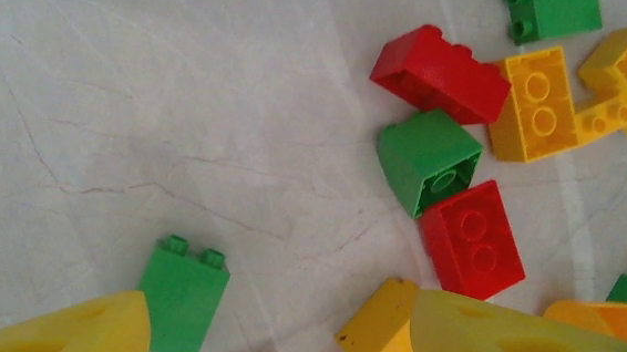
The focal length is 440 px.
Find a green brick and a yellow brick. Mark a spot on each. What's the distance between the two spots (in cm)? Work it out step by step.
Green brick: pixel (185, 296), depth: about 16.6 cm
Yellow brick: pixel (384, 334), depth: about 17.7 cm
Gap across the image: about 8.1 cm
Depth gap = 17.7 - 16.6 = 1.1 cm
Total distance = sqrt(gap across the image^2 + depth gap^2) = sqrt(8.1^2 + 1.1^2) = 8.2 cm
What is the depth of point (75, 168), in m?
0.171
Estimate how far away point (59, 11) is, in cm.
16.9
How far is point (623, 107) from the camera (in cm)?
20.8
